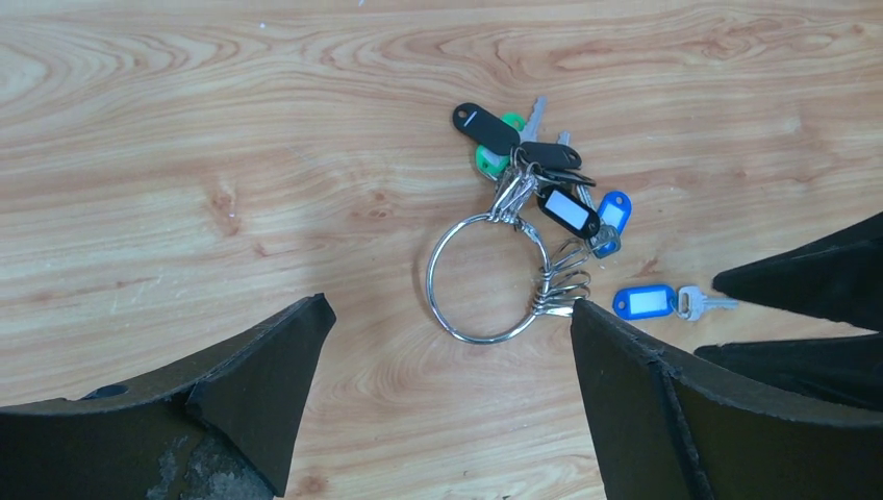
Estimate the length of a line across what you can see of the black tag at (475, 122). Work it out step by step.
Real size ≈ 4.6 cm
Edges: (455, 109), (513, 147)
Size in pixels = sqrt((513 - 455)^2 + (147 - 109)^2) = 69 px
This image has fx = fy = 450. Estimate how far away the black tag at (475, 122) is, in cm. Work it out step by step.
Depth = focal length * real size / size in pixels = 450 * 4.6 / 69 = 30.0 cm
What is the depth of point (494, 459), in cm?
28.7
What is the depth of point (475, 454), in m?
0.285
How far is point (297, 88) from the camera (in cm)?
27.8
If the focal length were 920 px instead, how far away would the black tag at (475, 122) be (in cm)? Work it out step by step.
Depth = focal length * real size / size in pixels = 920 * 4.6 / 69 = 61.3 cm
